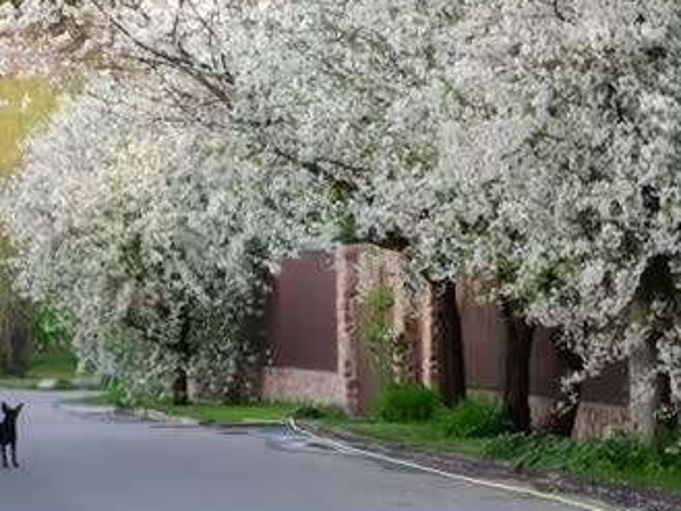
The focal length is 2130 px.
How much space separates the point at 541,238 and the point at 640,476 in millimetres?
2540

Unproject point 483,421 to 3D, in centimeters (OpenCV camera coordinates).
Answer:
(185, 214, 2768)

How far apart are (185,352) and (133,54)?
1539cm

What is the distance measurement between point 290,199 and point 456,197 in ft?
20.2

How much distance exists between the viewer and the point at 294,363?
41705 millimetres

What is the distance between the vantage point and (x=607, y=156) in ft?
61.6

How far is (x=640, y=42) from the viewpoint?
1787 cm

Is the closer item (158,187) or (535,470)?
(535,470)

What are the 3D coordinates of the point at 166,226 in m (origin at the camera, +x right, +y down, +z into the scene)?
(-3.15, -0.53, 38.57)

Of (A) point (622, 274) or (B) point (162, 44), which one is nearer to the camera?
(A) point (622, 274)

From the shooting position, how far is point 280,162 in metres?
26.5

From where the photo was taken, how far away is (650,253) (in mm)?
18827

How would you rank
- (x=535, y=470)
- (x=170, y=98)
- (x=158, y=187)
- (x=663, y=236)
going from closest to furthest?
(x=663, y=236) < (x=535, y=470) < (x=170, y=98) < (x=158, y=187)

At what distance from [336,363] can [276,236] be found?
9656 mm

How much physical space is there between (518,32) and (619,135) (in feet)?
4.12

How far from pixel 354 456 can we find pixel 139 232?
1360 cm

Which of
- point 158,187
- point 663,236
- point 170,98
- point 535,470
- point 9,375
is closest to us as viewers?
point 663,236

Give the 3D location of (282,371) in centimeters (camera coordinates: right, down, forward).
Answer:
(-115, 230, 4226)

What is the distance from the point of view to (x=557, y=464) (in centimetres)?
2244

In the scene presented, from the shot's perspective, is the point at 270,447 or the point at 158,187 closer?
the point at 270,447

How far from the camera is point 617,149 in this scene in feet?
60.0

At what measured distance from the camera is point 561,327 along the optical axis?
24.4 metres

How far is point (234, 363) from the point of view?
4269 centimetres
